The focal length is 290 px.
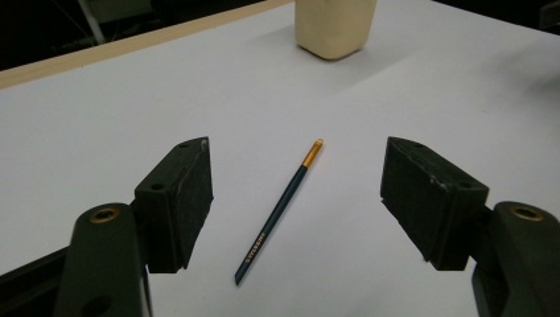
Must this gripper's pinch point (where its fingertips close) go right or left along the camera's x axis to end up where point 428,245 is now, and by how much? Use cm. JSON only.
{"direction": "right", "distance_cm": 3.8}

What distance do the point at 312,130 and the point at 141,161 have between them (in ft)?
0.539

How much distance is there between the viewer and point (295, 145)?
0.275 m

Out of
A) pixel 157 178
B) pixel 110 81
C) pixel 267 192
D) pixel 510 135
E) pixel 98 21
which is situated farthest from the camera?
pixel 98 21

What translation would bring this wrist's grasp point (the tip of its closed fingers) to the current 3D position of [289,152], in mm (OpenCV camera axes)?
(4, -1, 162)

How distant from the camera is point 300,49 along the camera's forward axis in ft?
1.347

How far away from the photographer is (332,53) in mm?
373

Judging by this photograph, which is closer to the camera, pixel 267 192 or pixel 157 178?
pixel 157 178

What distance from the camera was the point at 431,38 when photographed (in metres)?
0.441

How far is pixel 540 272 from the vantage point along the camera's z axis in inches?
2.06

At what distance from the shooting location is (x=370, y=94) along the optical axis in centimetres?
33.6

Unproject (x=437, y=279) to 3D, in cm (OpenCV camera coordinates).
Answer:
(10.5, 8.0, 18.9)

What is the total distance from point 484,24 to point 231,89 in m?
0.453

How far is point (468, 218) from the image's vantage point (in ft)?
0.244

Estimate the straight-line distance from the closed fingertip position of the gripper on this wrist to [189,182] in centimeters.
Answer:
4.1

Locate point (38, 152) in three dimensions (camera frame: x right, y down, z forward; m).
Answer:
(-0.226, -0.006, 0.266)

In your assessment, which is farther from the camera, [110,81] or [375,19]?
[375,19]

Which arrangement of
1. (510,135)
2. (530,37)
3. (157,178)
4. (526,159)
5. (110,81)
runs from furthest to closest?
(530,37) → (110,81) → (510,135) → (526,159) → (157,178)

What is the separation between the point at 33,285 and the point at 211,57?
37.6cm

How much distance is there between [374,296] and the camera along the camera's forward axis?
181 millimetres

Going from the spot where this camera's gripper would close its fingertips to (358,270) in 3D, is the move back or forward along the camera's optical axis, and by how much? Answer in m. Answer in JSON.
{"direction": "forward", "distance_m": 0.085}

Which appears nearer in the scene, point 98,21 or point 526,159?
point 526,159

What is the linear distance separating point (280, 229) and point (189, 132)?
0.461 ft

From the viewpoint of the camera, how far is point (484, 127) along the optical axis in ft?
0.974

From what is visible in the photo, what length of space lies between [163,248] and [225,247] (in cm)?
13.3

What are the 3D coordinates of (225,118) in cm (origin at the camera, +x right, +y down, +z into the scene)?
(-5.8, -4.3, 30.4)

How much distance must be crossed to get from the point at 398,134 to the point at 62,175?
1.026 feet
